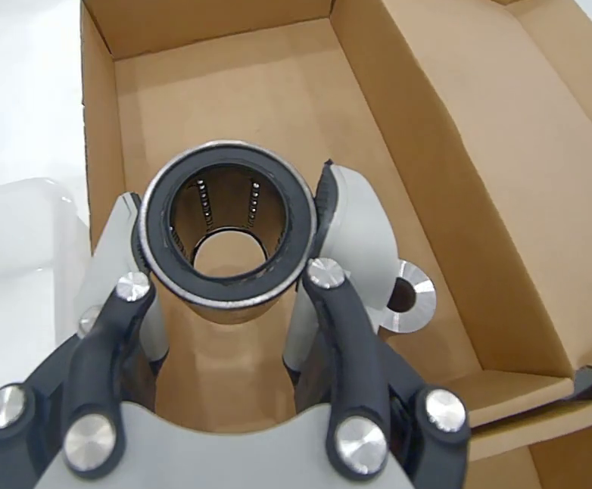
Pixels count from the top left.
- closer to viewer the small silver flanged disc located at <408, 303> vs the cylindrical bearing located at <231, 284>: the cylindrical bearing
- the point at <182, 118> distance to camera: 275 millimeters
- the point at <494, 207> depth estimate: 201 millimeters
